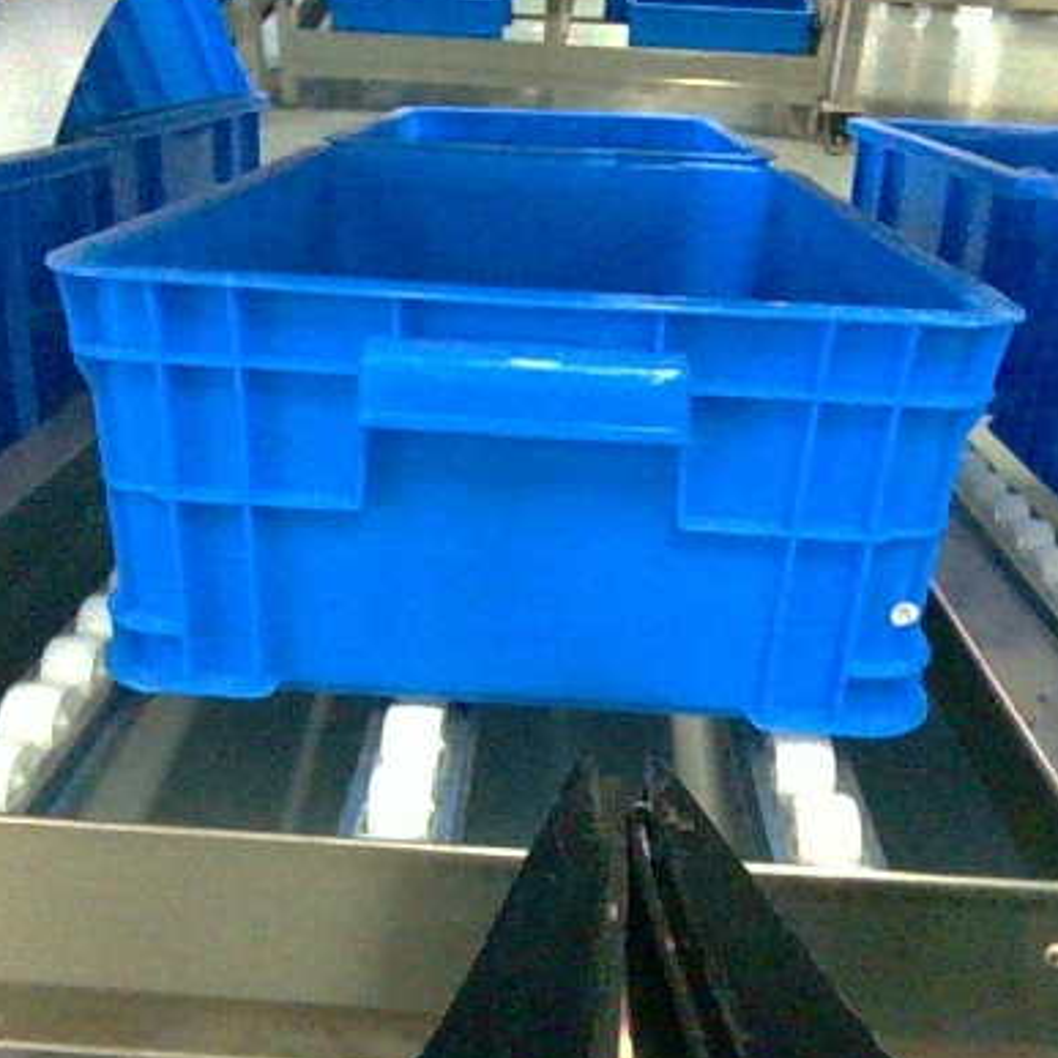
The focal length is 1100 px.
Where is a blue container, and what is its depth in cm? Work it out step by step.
Location: (611, 449)
Opposite edges: (96, 406), (958, 458)
Apparent size = sqrt((958 - 96)**2 + (458 - 406)**2) = 864 px
Physical size ~ 28.9 cm
Distance from the camera = focal length * physical size / apparent size = 1100 * 28.9 / 864 = 36.8 cm
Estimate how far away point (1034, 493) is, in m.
0.713
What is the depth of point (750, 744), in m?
0.426
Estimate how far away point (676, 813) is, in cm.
9.1
